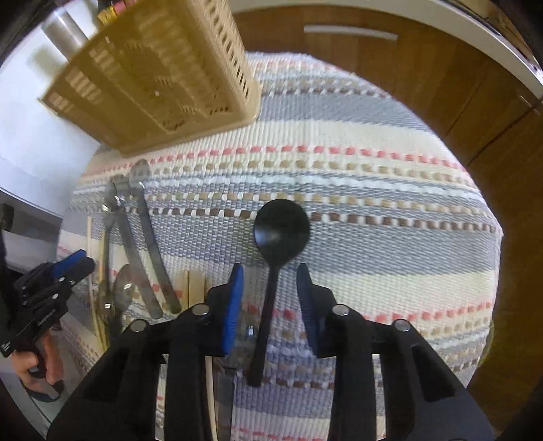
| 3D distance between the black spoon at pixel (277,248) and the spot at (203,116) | 124 mm |
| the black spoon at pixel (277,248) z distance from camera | 135 mm |
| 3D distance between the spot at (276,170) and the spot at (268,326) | 116 mm |
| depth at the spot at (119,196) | 183 mm |
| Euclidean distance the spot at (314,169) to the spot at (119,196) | 200 mm |
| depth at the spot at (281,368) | 126 mm |
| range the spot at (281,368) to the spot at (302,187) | 138 mm |
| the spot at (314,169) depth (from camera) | 154 mm |
